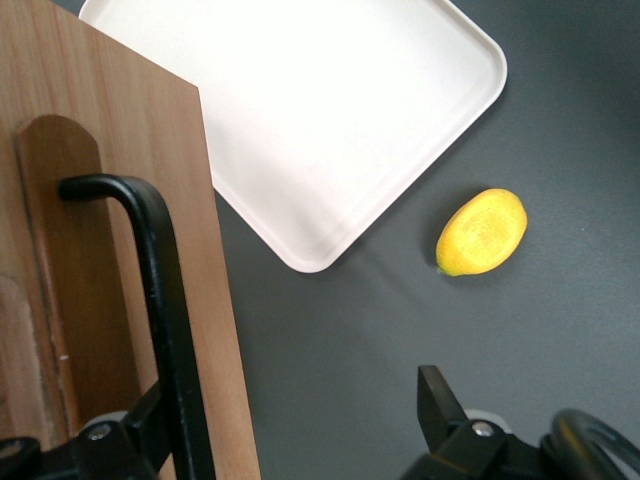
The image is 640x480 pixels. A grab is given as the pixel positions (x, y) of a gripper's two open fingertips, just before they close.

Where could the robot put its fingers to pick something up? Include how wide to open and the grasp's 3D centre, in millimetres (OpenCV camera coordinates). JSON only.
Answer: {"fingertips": [[444, 204], [508, 263]], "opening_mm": 76, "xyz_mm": [134, -6, 340]}

